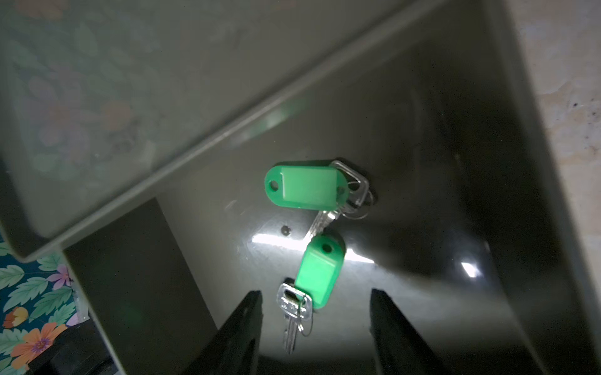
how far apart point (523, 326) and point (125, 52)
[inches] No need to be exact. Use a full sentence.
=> Point (523, 326) and point (125, 52) sit about 7 in from each other.
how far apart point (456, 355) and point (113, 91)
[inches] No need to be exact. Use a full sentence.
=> Point (456, 355) and point (113, 91) sit about 7 in from each other.
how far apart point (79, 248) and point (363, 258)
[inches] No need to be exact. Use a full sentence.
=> Point (79, 248) and point (363, 258) sit about 6 in from each other.
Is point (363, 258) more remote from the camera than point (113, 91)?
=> Yes
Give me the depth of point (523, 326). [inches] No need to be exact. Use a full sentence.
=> From where the picture was taken, point (523, 326) is about 4 in away.
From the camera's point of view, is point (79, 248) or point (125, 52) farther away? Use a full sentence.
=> As for point (125, 52) and point (79, 248), the farther away is point (79, 248).
